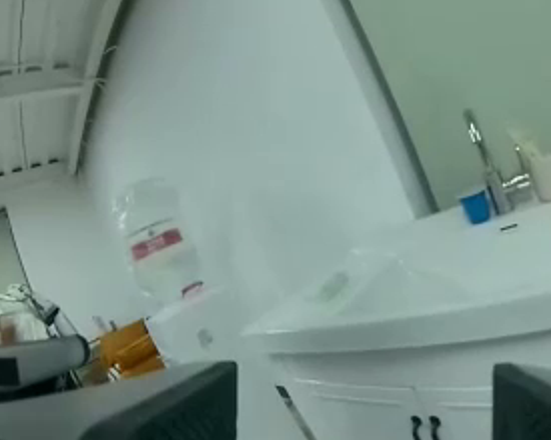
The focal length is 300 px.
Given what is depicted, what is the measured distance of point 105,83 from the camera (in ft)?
7.256

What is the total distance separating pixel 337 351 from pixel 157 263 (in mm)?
834

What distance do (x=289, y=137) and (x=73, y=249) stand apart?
3.278 metres

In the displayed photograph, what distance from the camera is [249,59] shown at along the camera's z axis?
1.078m

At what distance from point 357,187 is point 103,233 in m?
3.204

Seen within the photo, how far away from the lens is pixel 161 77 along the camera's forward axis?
1566 millimetres

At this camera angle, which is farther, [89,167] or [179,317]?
[89,167]

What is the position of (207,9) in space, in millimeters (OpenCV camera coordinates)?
(-333, -904, 1184)

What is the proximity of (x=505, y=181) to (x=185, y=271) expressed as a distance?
1.078 meters

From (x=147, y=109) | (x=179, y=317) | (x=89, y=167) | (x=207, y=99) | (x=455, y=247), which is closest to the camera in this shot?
(x=455, y=247)

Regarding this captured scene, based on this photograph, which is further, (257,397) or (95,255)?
(95,255)

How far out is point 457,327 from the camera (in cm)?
30.9

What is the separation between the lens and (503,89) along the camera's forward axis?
23.73 inches

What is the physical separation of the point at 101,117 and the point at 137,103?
84.3cm

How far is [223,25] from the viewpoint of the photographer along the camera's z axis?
113.5 centimetres

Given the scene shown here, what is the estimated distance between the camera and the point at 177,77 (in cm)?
145.4

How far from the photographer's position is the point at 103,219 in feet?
10.174

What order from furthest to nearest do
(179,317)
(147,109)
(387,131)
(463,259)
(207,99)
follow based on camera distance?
(147,109)
(207,99)
(179,317)
(387,131)
(463,259)

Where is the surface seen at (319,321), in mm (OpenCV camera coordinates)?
(70, 173, 498)

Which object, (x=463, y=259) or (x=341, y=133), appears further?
(x=341, y=133)

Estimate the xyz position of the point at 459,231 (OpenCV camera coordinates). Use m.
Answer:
(0.436, 0.028, 0.633)

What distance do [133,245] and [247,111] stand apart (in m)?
0.652

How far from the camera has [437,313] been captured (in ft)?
1.073
